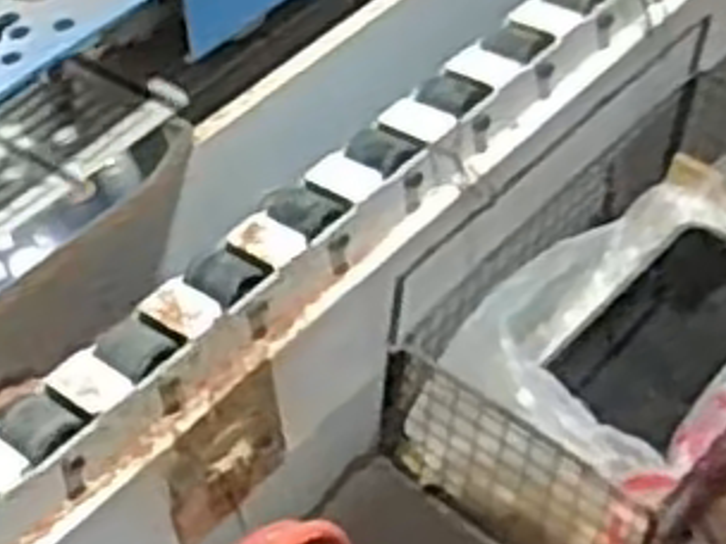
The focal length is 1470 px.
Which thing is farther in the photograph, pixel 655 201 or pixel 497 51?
pixel 655 201

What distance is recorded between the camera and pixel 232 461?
59.4 centimetres

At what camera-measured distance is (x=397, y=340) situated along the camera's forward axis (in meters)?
0.656

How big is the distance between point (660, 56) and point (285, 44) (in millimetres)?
191

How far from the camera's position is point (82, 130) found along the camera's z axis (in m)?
0.665

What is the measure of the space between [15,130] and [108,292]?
9.6 centimetres

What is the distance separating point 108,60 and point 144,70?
0.019 metres

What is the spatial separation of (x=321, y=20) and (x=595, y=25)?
0.132 m

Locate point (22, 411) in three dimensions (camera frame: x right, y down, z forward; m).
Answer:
(-0.124, 0.052, 0.531)

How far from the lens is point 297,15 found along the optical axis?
71.2cm

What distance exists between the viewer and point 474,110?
66.4cm

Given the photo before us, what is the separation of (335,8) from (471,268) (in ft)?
0.493

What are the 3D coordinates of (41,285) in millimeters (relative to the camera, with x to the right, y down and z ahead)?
(-135, 6, 608)

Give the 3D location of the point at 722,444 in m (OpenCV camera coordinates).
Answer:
(0.154, 0.074, 0.665)

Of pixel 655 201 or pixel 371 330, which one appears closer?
pixel 371 330

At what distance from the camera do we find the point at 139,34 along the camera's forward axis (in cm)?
69.9

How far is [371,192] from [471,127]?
0.070m

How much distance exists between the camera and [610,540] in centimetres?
64.8

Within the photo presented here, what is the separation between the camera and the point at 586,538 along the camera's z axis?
0.654m

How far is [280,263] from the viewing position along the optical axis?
590 mm
